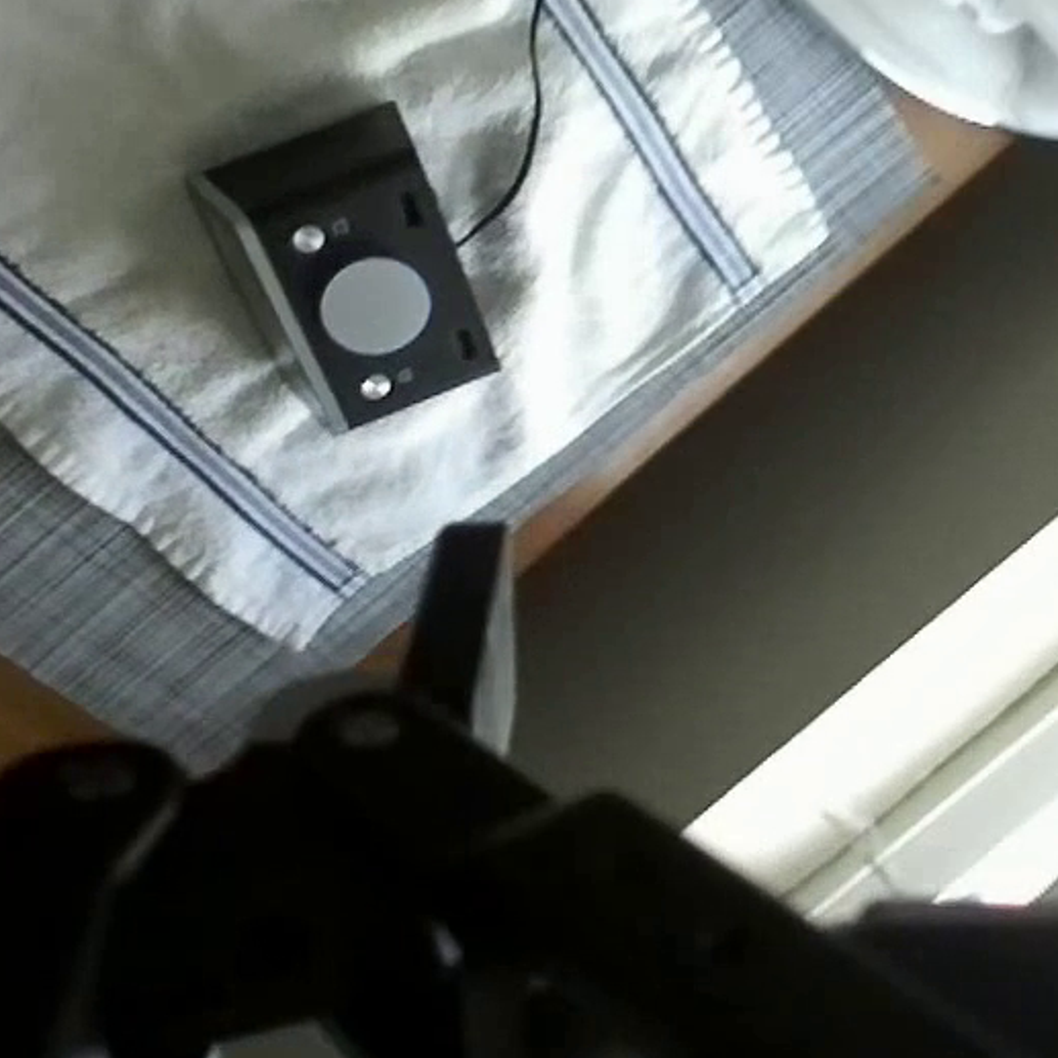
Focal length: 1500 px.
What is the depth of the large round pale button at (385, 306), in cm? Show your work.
Actual size ≈ 3.9 cm
Edges: (320, 306), (430, 306)
Size in the image = 430 - 320 = 110 px
Distance from the camera = focal length * actual size / size in the image = 1500 * 3.9 / 110 = 53.2 cm
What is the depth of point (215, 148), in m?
0.561
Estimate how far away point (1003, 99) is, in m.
0.594
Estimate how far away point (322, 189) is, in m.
0.517
